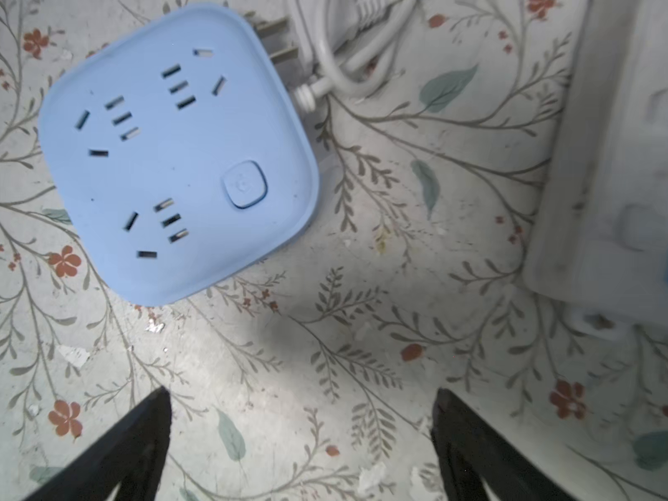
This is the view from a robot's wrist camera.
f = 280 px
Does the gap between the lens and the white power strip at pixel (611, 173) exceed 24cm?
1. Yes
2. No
2. No
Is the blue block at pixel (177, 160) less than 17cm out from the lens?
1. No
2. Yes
2. Yes
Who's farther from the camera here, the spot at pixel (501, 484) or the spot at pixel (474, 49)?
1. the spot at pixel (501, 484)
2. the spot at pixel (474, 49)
2. the spot at pixel (474, 49)
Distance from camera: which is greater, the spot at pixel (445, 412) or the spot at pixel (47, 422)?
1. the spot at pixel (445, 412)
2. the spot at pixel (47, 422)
2. the spot at pixel (47, 422)
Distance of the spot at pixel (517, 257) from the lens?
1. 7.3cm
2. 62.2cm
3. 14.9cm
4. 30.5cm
3. 14.9cm
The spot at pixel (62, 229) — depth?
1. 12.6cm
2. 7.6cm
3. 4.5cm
1. 12.6cm
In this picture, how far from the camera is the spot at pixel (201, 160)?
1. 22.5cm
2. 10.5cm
2. 10.5cm
